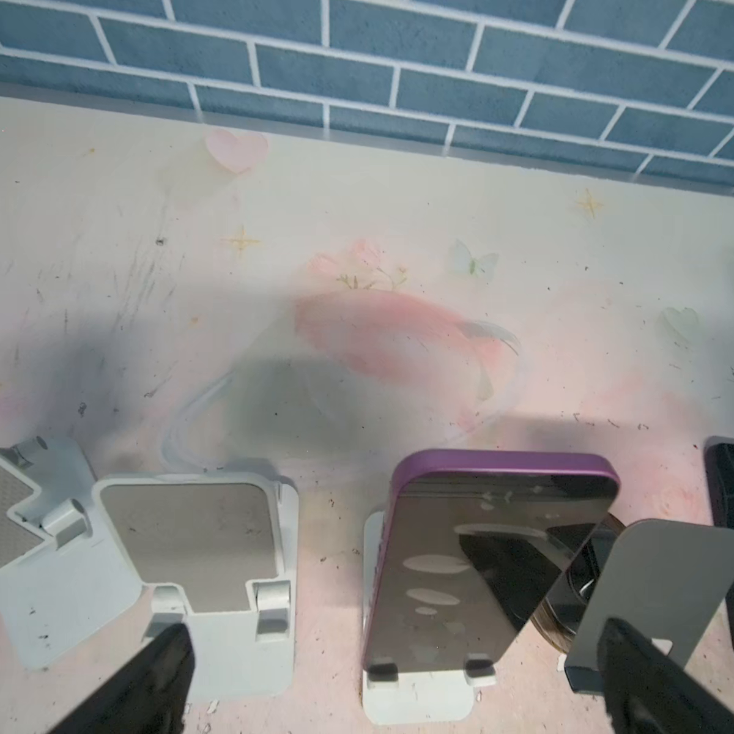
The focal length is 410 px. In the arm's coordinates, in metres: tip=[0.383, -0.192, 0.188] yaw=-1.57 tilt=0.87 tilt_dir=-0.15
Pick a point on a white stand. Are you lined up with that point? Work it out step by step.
White stand: pixel (420, 698)
Spot straight below the gripper: (364, 605)
Error right in the picture ≈ 0.044 m
Error up in the picture ≈ -0.052 m
Picture right, in the arm's axes = (cos(yaw), sin(yaw)) = (cos(-1.57), sin(-1.57)) = (0.001, -1.000)
Picture up, in the arm's axes = (-sin(yaw), cos(yaw)) = (1.000, 0.001)
Move = error right × picture right + error up × picture up = 0.044 × (0.001, -1.000) + (-0.052) × (1.000, 0.001) = (-0.052, -0.044) m
Target = tip + move = (0.383, -0.192) + (-0.052, -0.044) = (0.331, -0.236) m
Length of the move = √((-0.052)² + (-0.044)²) = 0.068 m
Lined up (within 0.02 m)? 0.068 ≥ 0.02, so no
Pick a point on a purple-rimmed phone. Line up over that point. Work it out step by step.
Purple-rimmed phone: pixel (490, 559)
Spot straight below the gripper: (364, 605)
Error right in the picture ≈ 0.038 m
Error up in the picture ≈ 0.015 m
Picture right, in the arm's axes = (cos(yaw), sin(yaw)) = (cos(-1.57), sin(-1.57)) = (0.001, -1.000)
Picture up, in the arm's axes = (-sin(yaw), cos(yaw)) = (1.000, 0.001)
Move = error right × picture right + error up × picture up = 0.038 × (0.001, -1.000) + 0.015 × (1.000, 0.001) = (0.015, -0.038) m
Target = tip + move = (0.383, -0.192) + (0.015, -0.038) = (0.398, -0.230) m
Length of the move = √(0.015² + (-0.038)²) = 0.041 m
Lined up already (within 0.02 m)? 0.041 ≥ 0.02, so no
